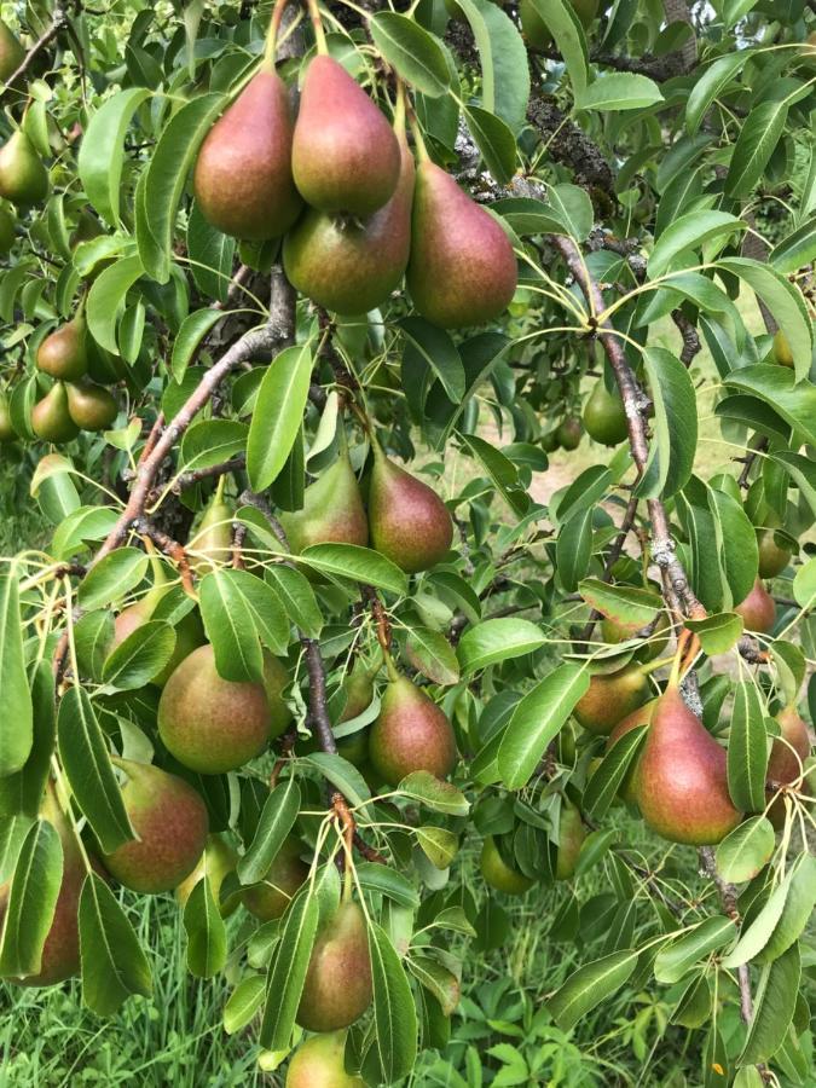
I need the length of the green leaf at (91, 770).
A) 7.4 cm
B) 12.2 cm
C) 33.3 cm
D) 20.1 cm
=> A
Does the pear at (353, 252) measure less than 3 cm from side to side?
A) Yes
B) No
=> B
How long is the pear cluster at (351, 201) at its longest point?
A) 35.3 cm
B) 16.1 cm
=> B
